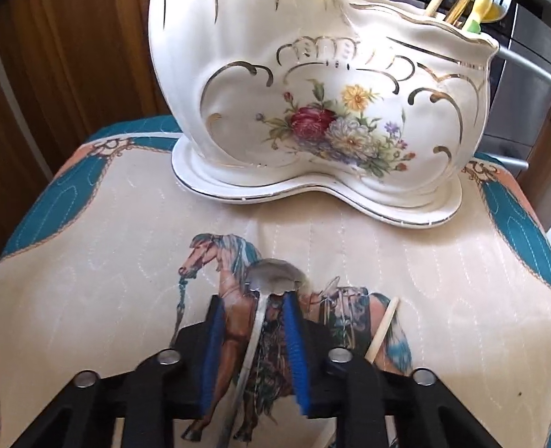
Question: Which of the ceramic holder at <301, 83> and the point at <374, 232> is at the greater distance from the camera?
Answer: the point at <374, 232>

